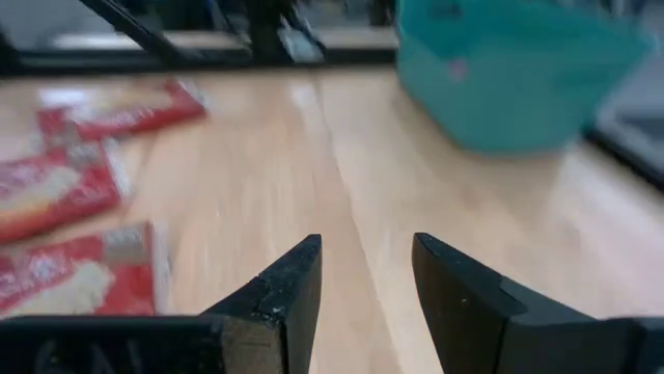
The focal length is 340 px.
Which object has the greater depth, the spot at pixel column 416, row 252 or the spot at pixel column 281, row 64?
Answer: spot at pixel column 281, row 64
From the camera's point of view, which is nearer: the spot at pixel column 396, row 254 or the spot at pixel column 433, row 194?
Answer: spot at pixel column 396, row 254
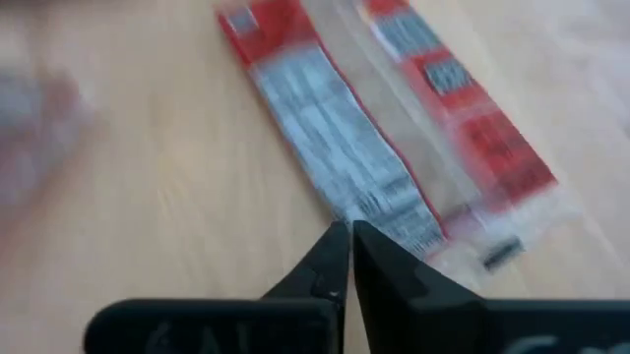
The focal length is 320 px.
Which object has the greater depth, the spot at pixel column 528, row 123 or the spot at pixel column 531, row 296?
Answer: spot at pixel column 528, row 123
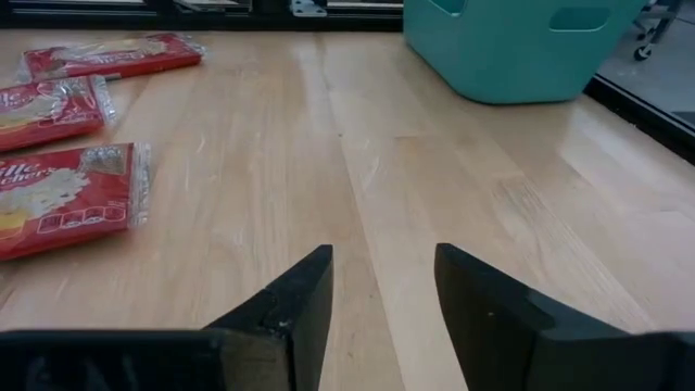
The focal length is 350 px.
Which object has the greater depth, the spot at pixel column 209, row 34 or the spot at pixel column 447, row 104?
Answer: spot at pixel column 209, row 34
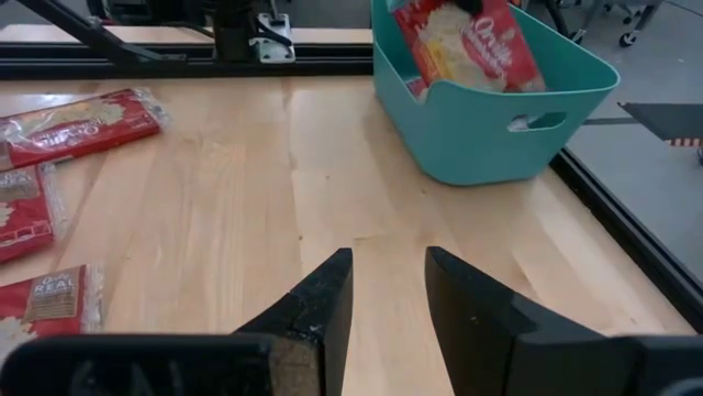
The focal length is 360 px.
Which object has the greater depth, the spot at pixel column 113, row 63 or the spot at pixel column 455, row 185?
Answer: spot at pixel column 113, row 63
